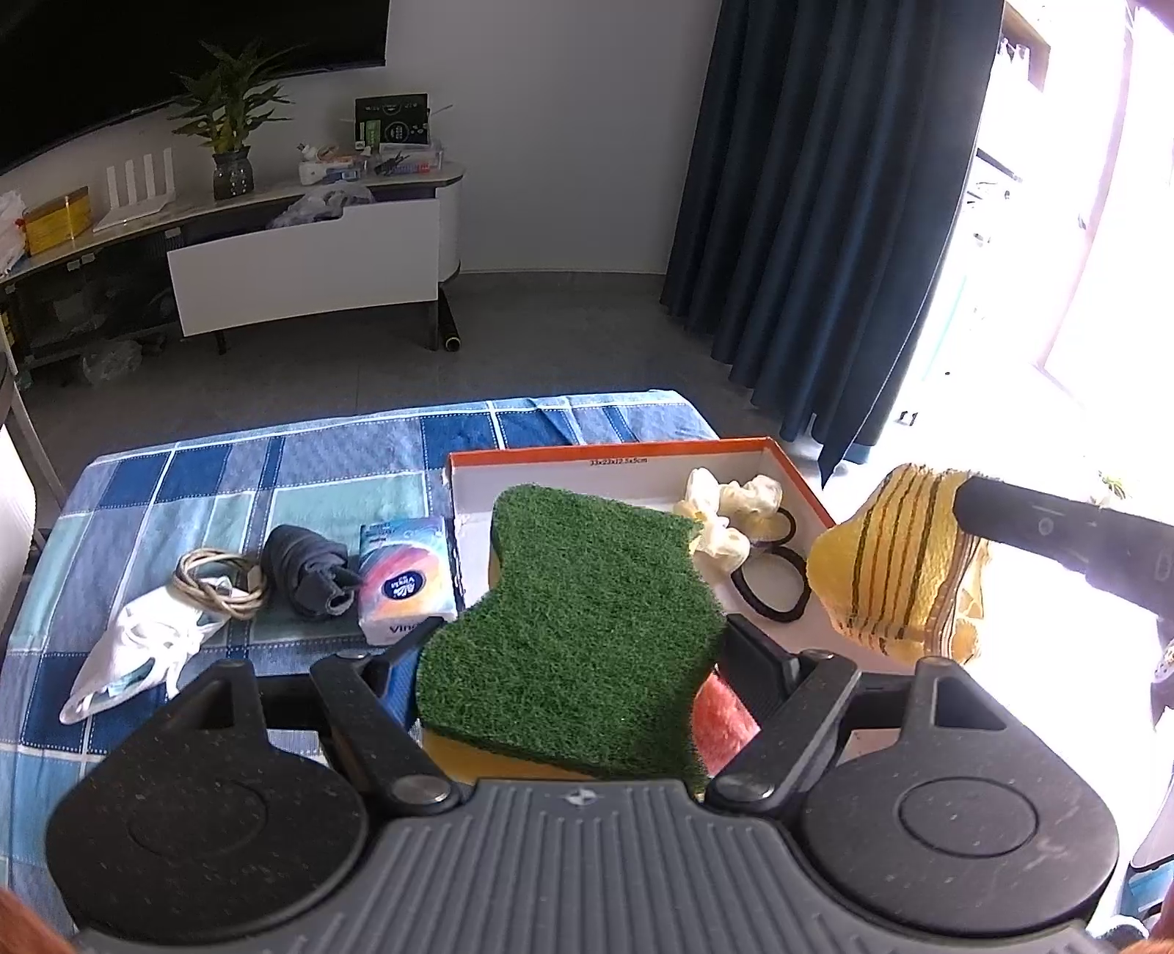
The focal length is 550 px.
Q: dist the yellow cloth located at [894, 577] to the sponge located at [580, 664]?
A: That's roughly 0.122 m.
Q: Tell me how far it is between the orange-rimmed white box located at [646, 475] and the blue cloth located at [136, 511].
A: About 0.382 m apart.
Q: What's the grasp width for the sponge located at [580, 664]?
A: I'd estimate 0.057 m.
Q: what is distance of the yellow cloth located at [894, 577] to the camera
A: 0.169 m or so.
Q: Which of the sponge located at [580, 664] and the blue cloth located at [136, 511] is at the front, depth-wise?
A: I'd say the sponge.
